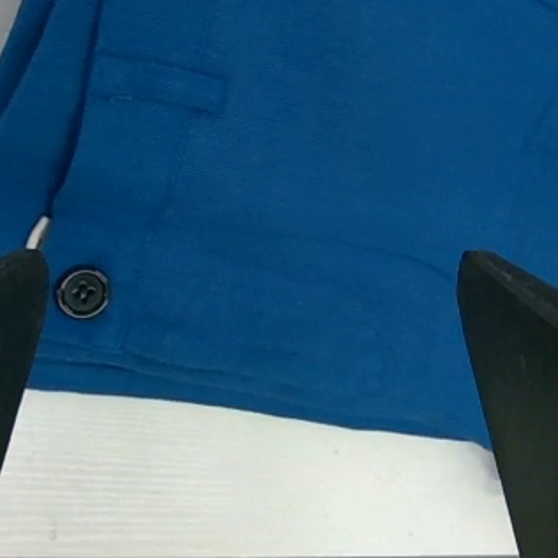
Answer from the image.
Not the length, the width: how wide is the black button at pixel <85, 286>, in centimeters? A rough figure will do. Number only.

2

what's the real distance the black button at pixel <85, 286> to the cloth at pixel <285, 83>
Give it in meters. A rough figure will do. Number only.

0.11

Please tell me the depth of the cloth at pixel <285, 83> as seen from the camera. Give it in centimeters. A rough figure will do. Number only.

29

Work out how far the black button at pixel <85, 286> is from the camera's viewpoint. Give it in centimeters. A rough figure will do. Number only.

25

